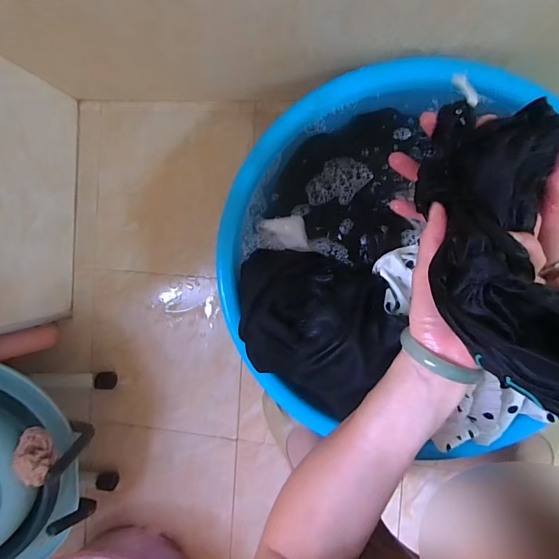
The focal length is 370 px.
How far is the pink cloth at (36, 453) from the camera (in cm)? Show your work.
Edge pixels: (33, 426), (33, 488)
Real span ≈ 8.5 cm
Span in pixels = 488 - 426 = 62 px
Distance = focal length × real span / span in pixels = 370 × 8.5 / 62 = 50.7 cm
